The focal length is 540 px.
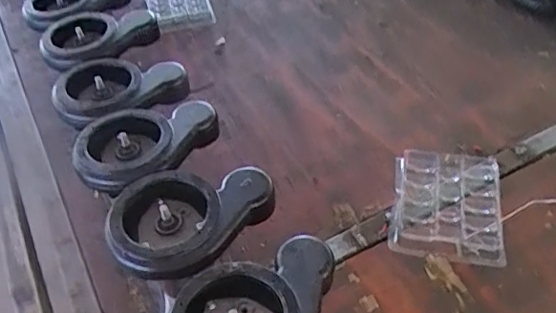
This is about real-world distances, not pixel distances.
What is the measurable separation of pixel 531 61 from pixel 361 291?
60.9cm

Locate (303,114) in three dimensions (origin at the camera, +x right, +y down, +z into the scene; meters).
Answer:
(0.051, -0.085, 1.088)

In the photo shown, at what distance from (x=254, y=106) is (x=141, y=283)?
1.677 feet

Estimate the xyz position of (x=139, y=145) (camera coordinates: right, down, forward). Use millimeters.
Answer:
(-166, -13, 652)

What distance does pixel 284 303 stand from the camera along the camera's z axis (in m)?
0.47

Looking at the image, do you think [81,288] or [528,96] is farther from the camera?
[528,96]

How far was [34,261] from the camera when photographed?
2.559 feet

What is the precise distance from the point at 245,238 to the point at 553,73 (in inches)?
25.73

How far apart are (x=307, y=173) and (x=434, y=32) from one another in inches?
20.68

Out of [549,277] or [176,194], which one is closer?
[176,194]

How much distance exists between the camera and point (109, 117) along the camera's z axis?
0.67 m

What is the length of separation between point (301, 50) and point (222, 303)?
0.71m

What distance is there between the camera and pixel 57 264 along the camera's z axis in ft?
2.47

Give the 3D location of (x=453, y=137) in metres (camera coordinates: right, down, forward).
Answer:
(0.283, -0.030, 0.877)

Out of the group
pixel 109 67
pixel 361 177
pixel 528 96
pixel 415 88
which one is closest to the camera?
pixel 109 67

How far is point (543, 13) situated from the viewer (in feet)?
3.58

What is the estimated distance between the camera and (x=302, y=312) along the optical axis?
0.46 metres

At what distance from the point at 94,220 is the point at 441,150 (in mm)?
522

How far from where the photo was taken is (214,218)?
21.32 inches

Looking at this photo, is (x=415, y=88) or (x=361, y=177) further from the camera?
(x=415, y=88)

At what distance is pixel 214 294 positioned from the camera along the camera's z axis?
496 mm

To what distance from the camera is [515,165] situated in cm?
82.1

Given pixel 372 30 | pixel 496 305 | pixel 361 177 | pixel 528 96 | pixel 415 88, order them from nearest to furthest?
pixel 496 305 < pixel 361 177 < pixel 528 96 < pixel 415 88 < pixel 372 30
